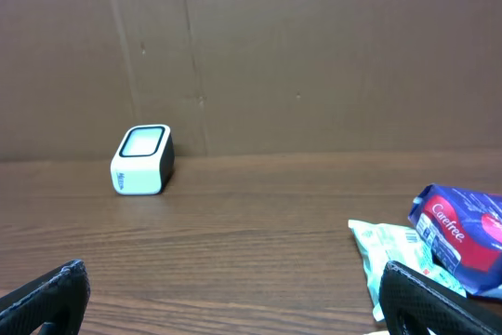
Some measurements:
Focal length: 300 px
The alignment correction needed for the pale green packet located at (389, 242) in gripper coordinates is 168 mm to the right and 138 mm down.
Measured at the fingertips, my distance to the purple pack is 271 mm.
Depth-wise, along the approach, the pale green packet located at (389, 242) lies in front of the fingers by 190 mm.
